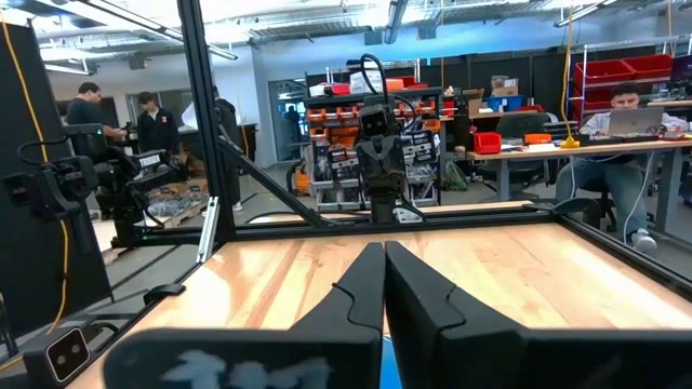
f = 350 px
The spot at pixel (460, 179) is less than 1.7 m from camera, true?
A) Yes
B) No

B)

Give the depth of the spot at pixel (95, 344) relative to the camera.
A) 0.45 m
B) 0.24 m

A)

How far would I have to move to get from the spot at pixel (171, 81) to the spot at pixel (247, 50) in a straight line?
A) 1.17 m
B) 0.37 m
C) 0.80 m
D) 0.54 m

A)

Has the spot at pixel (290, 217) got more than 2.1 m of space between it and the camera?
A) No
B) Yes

A)

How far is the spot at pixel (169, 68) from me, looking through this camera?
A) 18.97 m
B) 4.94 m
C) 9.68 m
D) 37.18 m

B)

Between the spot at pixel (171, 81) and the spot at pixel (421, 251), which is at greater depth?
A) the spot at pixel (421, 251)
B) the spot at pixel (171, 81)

B)

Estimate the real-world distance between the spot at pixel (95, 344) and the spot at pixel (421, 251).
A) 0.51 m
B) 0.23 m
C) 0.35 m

A)

